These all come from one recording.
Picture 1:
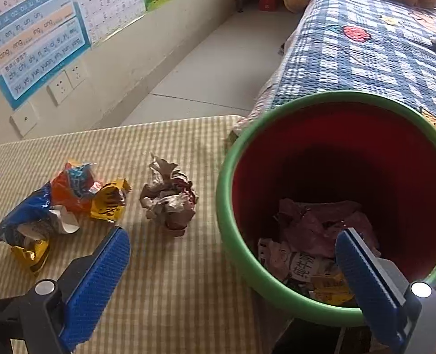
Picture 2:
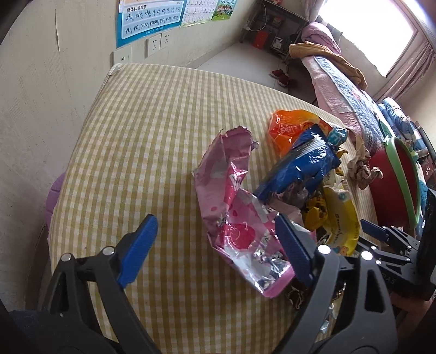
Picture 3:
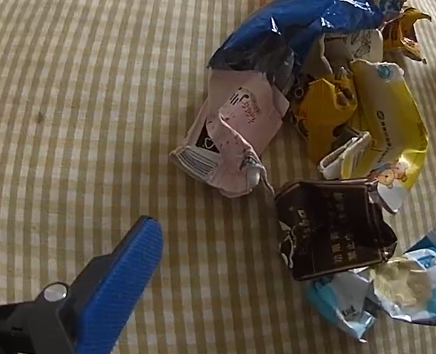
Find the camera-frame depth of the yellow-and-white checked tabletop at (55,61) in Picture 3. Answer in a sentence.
Measured from the camera, the yellow-and-white checked tabletop at (55,61) in Picture 3 is 195 mm away.
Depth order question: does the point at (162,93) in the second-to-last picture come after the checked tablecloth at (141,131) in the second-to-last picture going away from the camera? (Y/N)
Y
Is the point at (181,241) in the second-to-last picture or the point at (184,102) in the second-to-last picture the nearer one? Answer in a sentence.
Of the point at (181,241) in the second-to-last picture and the point at (184,102) in the second-to-last picture, the lower depth value goes to the point at (181,241) in the second-to-last picture.
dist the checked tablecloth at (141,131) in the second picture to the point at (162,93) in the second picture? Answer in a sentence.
The estimated distance from the point at (162,93) in the second picture to the checked tablecloth at (141,131) in the second picture is 75 mm.
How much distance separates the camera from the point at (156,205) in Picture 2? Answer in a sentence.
From where the picture was taken, the point at (156,205) in Picture 2 is about 143 mm away.
